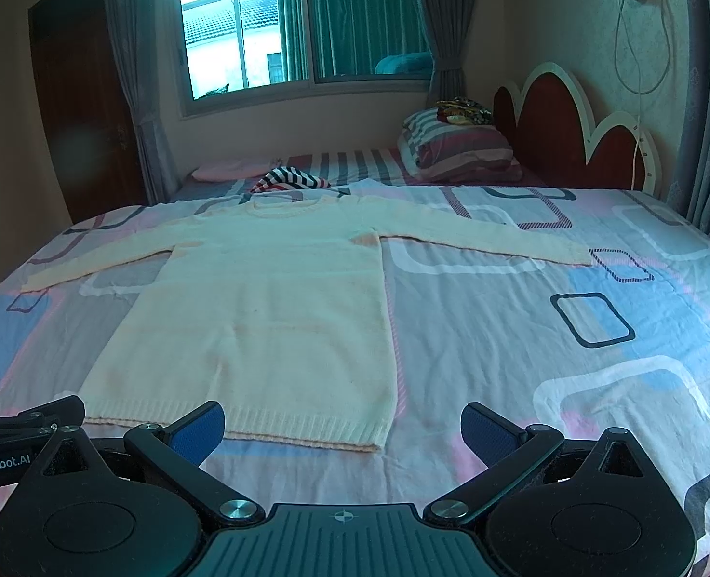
**Question:** Give me the depth of the spot at [164, 85].
[A] 277.8 cm [B] 185.3 cm [C] 123.6 cm [D] 416.4 cm
**Answer:** [B]

**Question:** How much further from the lens than the spot at [86, 361] is the spot at [511, 203]?
[A] 35.1 cm [B] 19.0 cm [C] 64.9 cm [D] 10.3 cm
**Answer:** [A]

**Question:** Need depth of the spot at [547, 407] from the camera.
[A] 31.8 cm [B] 20.9 cm
**Answer:** [A]

**Question:** Estimate the camera's range to the spot at [570, 336].
[A] 25.8 cm [B] 16.8 cm [C] 10.9 cm [D] 39.7 cm
**Answer:** [D]

**Question:** Between the spot at [427, 21] and the spot at [582, 272], which is nearer the lens?
[A] the spot at [582, 272] [B] the spot at [427, 21]
**Answer:** [A]

**Question:** Find the distance between the spot at [547, 407] and the spot at [86, 361].
[A] 33.2 cm [B] 11.5 cm [C] 19.5 cm [D] 56.6 cm
**Answer:** [D]

**Question:** Measure the spot at [427, 21] to the spot at [570, 336], straight line.
[A] 127.5 cm [B] 209.8 cm
**Answer:** [B]

